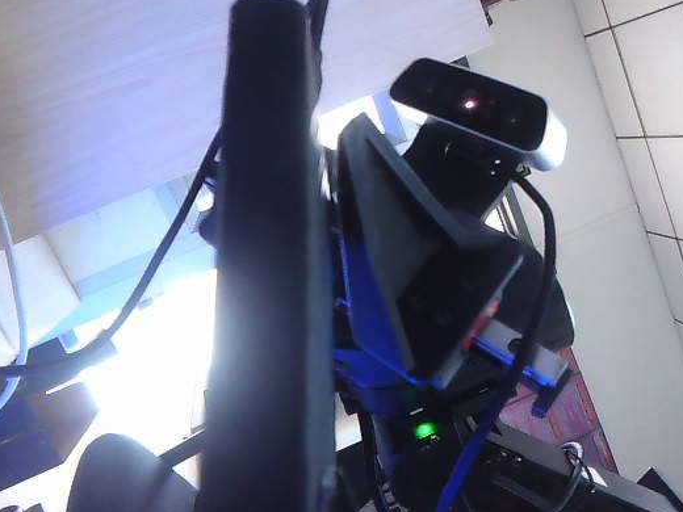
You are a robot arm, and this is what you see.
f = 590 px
the point at column 524, row 146/the point at column 258, row 289 farther from lens: point at column 524, row 146
farther item, the point at column 8, row 248 vs the point at column 654, row 355: point at column 654, row 355
estimated depth of the point at column 448, row 108 (m): 0.249
spatial distance the point at column 189, row 38 to the point at column 258, row 289 (m): 0.481
relative depth the point at column 189, row 38 wrt the point at column 426, row 357 (m): 0.325
est. distance the point at column 426, row 357 to the point at column 524, row 146 (m): 0.107
